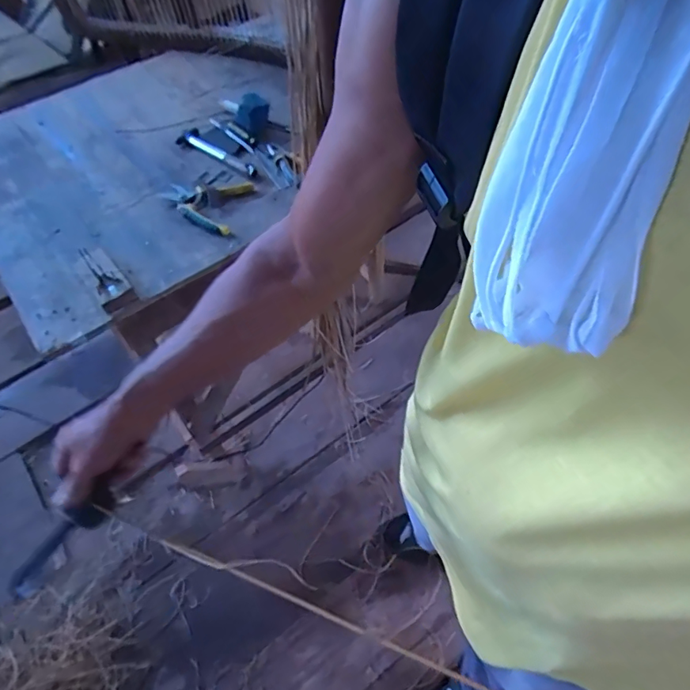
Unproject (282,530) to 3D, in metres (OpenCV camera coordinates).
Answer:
(-0.160, 0.479, 1.251)

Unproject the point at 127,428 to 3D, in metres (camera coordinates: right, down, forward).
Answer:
(-0.216, 0.083, 0.482)

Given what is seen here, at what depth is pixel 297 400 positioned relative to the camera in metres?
1.347

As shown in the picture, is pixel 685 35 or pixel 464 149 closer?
pixel 685 35

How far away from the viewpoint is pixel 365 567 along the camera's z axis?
1.179 meters

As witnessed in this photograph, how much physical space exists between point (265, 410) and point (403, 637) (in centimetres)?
62.7

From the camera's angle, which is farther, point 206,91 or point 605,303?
point 206,91

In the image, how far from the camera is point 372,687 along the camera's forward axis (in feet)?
3.487

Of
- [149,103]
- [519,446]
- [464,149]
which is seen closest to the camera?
[464,149]

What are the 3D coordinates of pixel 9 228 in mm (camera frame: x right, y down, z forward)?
(-600, -209, 865)

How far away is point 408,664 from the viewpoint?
106.8cm

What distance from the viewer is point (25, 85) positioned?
182.0 centimetres

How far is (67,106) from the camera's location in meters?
1.050

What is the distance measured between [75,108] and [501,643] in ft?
4.035

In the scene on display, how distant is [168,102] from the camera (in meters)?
1.070

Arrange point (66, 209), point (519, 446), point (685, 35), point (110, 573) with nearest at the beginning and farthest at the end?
point (685, 35), point (519, 446), point (66, 209), point (110, 573)

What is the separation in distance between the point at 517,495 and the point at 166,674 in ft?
3.743

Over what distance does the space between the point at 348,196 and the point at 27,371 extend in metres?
1.524

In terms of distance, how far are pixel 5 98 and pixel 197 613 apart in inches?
75.22

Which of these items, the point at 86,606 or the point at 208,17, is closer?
the point at 86,606

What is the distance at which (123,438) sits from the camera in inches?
19.15

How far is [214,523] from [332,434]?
0.388m

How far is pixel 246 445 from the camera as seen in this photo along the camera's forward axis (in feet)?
4.338
